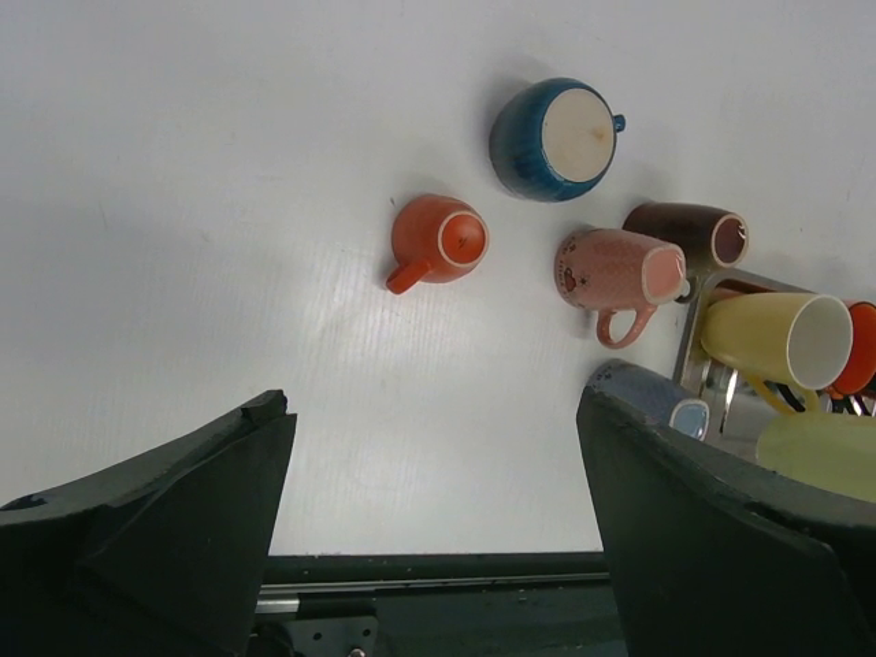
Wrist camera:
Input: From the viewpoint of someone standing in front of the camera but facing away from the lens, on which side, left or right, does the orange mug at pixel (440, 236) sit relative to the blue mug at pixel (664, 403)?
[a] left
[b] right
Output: [a]
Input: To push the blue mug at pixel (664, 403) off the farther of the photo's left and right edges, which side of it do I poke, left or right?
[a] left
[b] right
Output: [b]
